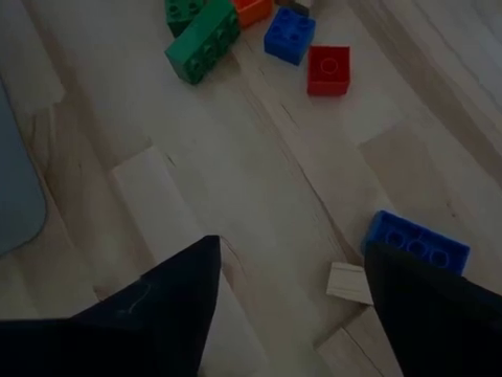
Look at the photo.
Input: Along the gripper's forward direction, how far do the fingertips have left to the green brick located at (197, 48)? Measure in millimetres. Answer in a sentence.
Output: Only counting the approach direction, the green brick located at (197, 48) is forward of the fingertip plane by 182 mm.
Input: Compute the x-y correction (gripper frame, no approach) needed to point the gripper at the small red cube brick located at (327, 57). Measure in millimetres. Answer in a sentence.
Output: The in-plane displacement from the gripper axis to the small red cube brick located at (327, 57) amounts to 38 mm right and 61 mm up.
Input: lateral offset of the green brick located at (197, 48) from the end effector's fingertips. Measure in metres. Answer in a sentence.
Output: The lateral move that lines the hand up with the green brick located at (197, 48) is 0.06 m left.
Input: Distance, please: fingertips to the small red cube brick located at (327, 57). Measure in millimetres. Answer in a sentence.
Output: The straight-line distance between the gripper tips and the small red cube brick located at (327, 57) is 201 mm.
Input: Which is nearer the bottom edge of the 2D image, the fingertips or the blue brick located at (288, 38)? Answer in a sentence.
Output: The fingertips are nearer the bottom of the 2D image than the blue brick located at (288, 38).
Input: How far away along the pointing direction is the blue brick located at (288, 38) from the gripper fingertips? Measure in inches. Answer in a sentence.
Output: Depth-wise, along the approach, the blue brick located at (288, 38) lies in front of the fingers by 8 in.
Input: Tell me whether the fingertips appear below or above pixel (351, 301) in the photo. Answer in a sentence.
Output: The fingertips appear above pixel (351, 301) in the photo.
